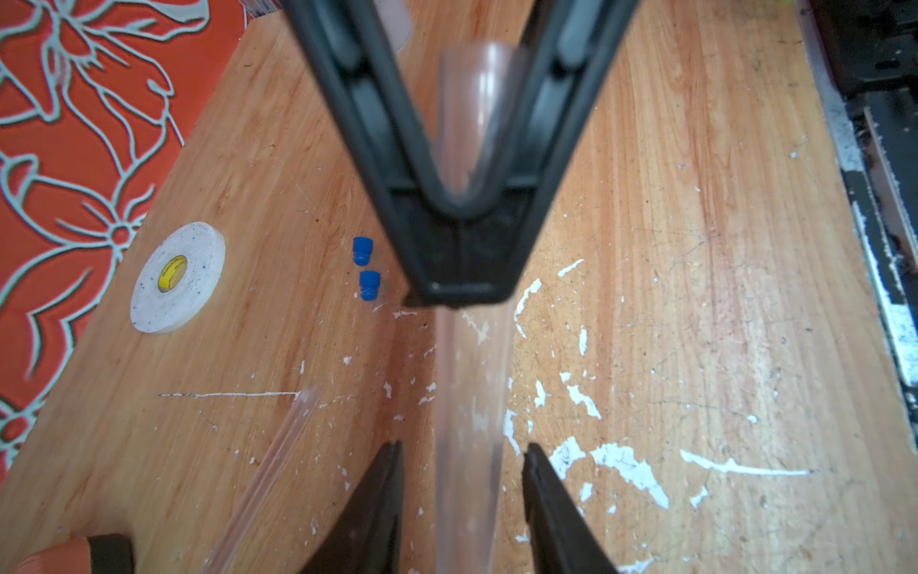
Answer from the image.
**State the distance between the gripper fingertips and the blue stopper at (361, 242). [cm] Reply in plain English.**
Measured from the fingertips, the blue stopper at (361, 242) is 21.3 centimetres away.

